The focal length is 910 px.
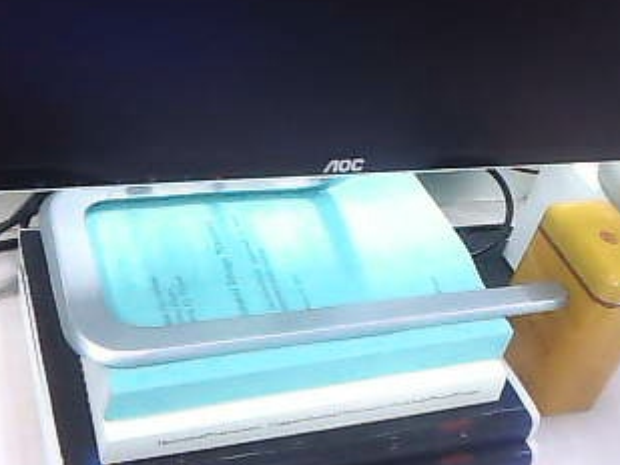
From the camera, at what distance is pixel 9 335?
60.7 centimetres

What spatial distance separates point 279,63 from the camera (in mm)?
442

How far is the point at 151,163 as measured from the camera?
459mm

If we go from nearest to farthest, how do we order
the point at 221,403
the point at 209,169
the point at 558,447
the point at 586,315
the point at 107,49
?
the point at 107,49 → the point at 209,169 → the point at 221,403 → the point at 586,315 → the point at 558,447

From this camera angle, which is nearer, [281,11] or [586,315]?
[281,11]

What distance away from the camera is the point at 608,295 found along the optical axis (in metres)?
0.583

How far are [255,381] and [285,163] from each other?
0.402ft

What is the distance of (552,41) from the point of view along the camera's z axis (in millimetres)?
496

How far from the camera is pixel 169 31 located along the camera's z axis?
1.339 ft

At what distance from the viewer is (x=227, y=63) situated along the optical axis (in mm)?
432

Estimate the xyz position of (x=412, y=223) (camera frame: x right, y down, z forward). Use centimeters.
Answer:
(7.1, -0.6, 62.8)

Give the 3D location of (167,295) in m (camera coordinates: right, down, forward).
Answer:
(-0.081, 0.036, 0.526)

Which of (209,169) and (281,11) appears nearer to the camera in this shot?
(281,11)

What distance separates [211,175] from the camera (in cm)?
47.9

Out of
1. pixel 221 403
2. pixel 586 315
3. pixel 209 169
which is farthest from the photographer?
pixel 586 315

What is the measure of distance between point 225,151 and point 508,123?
173 mm

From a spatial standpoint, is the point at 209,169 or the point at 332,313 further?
the point at 332,313

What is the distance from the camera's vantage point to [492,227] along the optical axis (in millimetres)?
816

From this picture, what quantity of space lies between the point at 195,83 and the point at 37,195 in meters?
0.249

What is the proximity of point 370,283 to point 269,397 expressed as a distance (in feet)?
0.327

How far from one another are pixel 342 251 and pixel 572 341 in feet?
0.560

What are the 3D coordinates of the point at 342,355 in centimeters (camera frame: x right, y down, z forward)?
(1.9, 7.1, 53.2)

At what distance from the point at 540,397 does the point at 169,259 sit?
28.8 centimetres
